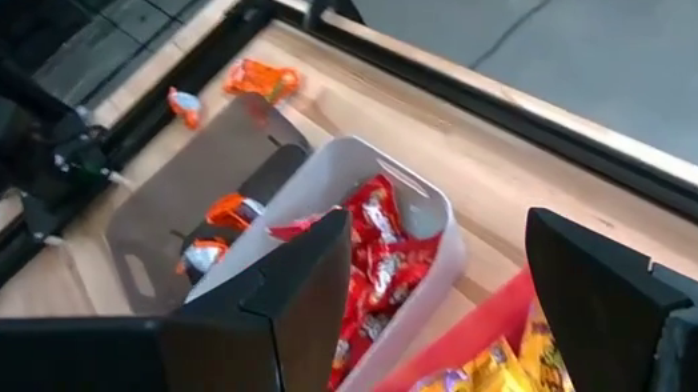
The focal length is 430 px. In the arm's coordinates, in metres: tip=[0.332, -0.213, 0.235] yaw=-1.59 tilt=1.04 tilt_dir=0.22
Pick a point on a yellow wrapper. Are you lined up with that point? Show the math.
Yellow wrapper: at (542, 363)
Where the gripper would land if lowered straight down: (548, 373)
Offset right in the picture ≈ -0.003 m
Offset up in the picture ≈ 0.006 m
Picture right, in the arm's axes = (cos(yaw), sin(yaw)) = (cos(-1.59), sin(-1.59)) = (-0.019, -1.000)
Picture up, in the arm's axes = (-sin(yaw), cos(yaw)) = (1.000, -0.019)
Move = offset right × picture right + offset up × picture up = -0.003 × (-0.019, -1.000) + 0.006 × (1.000, -0.019) = (0.006, 0.003) m
New position = tip + move = (0.332, -0.213) + (0.006, 0.003) = (0.338, -0.210) m
Distance to move = √(0.006² + 0.003²) = 0.007 m
Lined up (within 0.02 m)? 0.007 < 0.02, so yes
